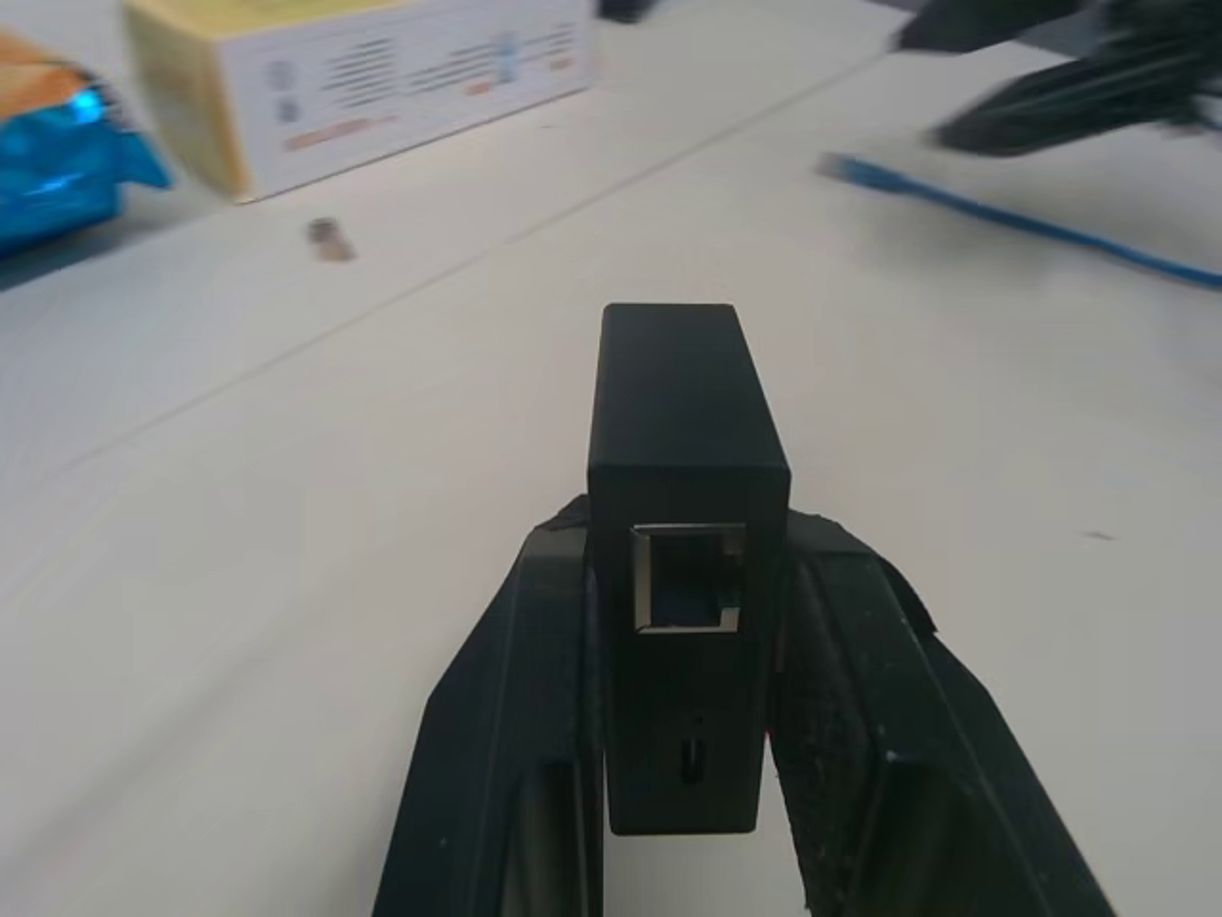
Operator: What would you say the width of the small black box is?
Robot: 1.9 cm
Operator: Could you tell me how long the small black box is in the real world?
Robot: 7.0 cm
